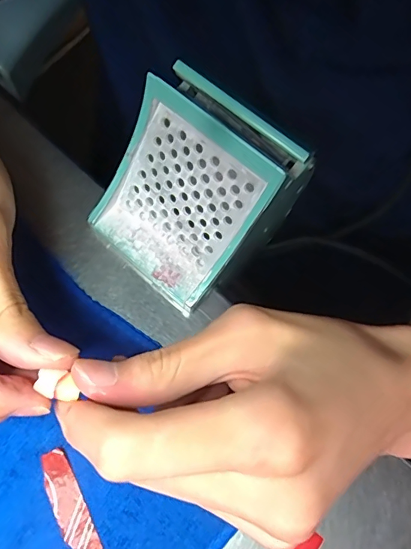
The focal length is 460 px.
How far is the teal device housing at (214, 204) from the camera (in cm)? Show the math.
Edge pixels: (245, 106), (130, 265)
Physical size ~ 9.5 cm
Size in pixels = sqrt((245 - 130)**2 + (265 - 106)**2) = 196 px
Distance from the camera = focal length * physical size / size in pixels = 460 * 9.5 / 196 = 22.3 cm
